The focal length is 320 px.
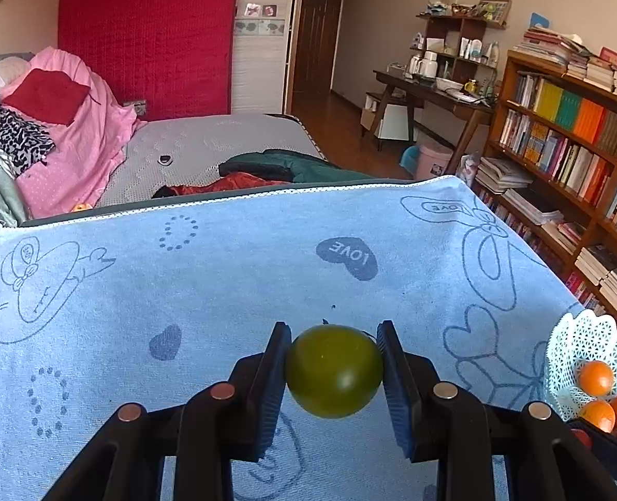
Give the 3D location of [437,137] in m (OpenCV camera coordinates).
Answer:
(1.038, -0.924, 2.328)

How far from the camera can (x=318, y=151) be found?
1.609 meters

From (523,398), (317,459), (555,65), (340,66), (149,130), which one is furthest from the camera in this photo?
(340,66)

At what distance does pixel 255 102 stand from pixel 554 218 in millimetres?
2855

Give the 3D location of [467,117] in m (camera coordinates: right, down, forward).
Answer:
(0.862, -0.742, 1.489)

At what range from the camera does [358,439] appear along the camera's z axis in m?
0.202

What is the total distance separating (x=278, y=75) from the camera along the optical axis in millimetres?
2948

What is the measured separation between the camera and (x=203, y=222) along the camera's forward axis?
1.317 feet

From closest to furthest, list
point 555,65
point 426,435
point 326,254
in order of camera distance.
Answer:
point 426,435 < point 326,254 < point 555,65

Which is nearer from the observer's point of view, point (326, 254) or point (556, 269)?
point (326, 254)

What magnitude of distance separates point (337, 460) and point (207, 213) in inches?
13.54

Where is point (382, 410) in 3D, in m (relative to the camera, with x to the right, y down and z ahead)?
(0.056, 0.125, 0.222)

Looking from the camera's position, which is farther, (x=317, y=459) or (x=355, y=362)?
(x=317, y=459)

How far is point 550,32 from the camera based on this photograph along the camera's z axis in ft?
2.996

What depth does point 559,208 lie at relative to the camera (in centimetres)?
132.4

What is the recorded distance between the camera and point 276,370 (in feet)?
0.299

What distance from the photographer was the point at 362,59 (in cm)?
376.4

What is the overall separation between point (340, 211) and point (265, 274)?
16.3 centimetres

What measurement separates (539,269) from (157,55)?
3.046 metres

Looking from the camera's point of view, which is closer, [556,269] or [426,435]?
[426,435]

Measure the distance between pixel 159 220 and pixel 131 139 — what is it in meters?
1.623

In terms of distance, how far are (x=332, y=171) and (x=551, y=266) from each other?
1.226m

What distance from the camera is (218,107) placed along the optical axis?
2.667 metres
